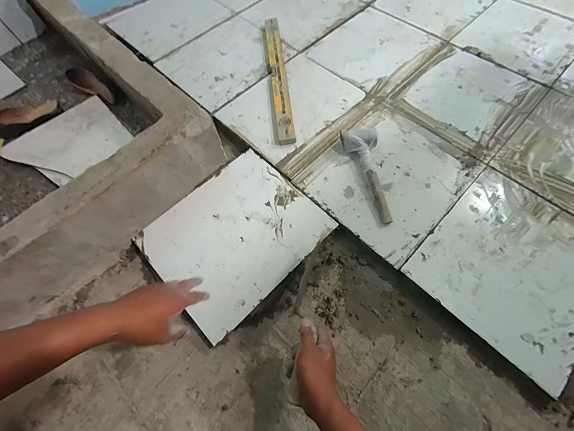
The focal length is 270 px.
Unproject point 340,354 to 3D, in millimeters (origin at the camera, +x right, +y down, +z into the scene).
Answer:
(113, 297, 575)

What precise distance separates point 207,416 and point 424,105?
3.240 feet

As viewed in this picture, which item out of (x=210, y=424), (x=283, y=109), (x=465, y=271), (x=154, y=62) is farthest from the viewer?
(x=154, y=62)

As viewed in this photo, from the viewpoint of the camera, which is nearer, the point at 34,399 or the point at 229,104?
the point at 34,399

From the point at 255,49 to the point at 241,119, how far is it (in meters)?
0.323

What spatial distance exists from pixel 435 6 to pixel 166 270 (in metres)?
1.340

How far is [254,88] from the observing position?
35.23 inches

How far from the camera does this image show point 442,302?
0.594 metres

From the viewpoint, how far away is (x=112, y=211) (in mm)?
593

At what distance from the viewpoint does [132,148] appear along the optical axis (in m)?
0.590

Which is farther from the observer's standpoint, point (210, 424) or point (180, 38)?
point (180, 38)

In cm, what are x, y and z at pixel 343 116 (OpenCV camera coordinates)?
(17.4, -30.5, 83.4)

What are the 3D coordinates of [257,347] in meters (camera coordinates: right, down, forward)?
(-0.066, 0.290, 0.593)

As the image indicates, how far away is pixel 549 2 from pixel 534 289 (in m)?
1.153

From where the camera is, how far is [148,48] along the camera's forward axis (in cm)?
100.3

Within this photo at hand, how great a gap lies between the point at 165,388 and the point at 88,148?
635mm

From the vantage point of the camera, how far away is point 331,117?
834 millimetres

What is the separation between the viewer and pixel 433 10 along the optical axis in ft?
3.407

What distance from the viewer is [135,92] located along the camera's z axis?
68.8 centimetres

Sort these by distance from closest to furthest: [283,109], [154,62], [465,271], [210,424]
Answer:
[210,424]
[465,271]
[283,109]
[154,62]

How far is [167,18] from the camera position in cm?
110.4

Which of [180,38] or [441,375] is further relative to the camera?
[180,38]

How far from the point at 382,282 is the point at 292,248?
0.224 meters
